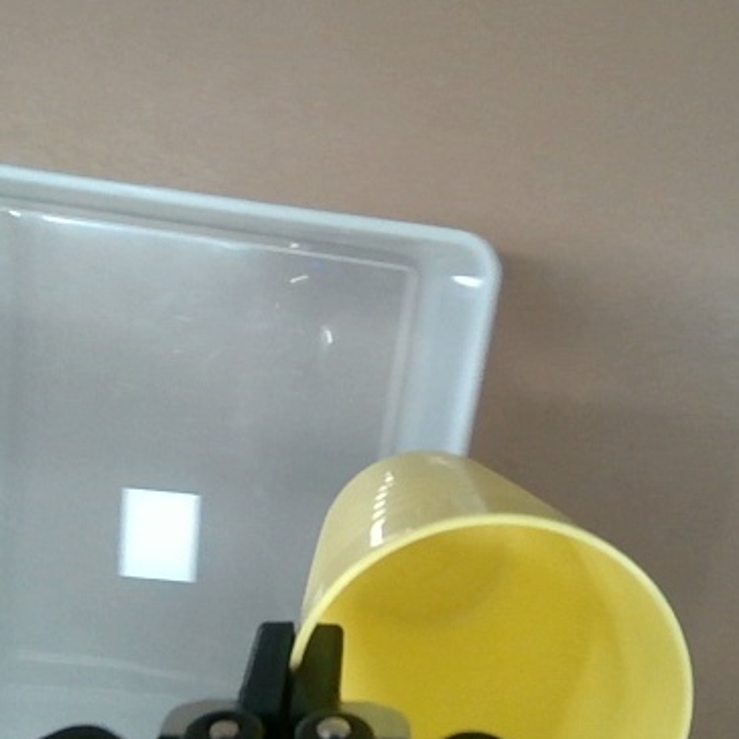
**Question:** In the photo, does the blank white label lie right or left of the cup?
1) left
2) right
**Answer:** 1

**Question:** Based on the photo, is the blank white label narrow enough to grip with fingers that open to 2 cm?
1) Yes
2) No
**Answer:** 2

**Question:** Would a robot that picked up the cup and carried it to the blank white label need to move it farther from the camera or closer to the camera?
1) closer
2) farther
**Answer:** 2

